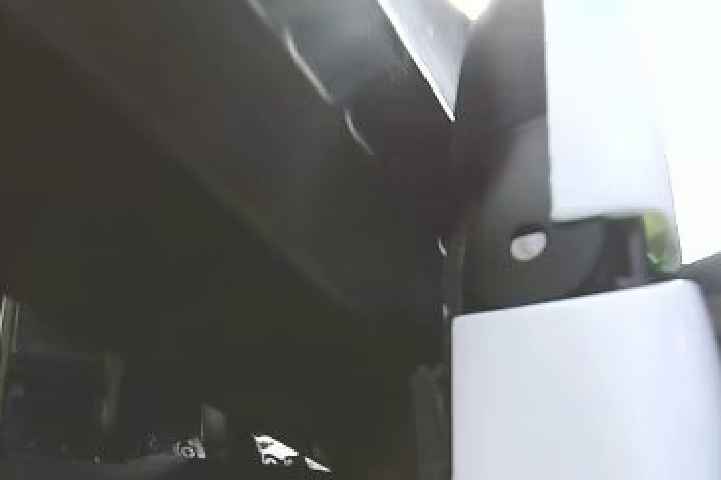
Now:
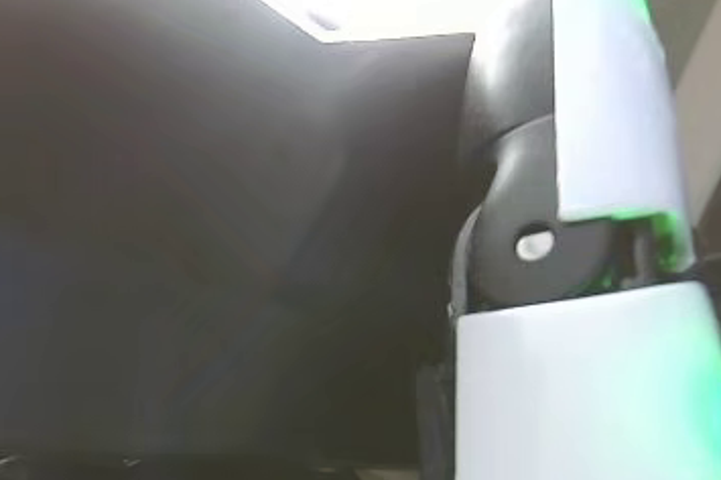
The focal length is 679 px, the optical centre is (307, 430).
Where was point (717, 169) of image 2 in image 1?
out of view
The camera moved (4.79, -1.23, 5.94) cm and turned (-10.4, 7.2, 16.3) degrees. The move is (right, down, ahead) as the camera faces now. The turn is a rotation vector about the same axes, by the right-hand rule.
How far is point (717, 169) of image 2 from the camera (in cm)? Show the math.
Match in image 1: out of view, so can't triangulate
Estimated depth ≈ 172.8 cm
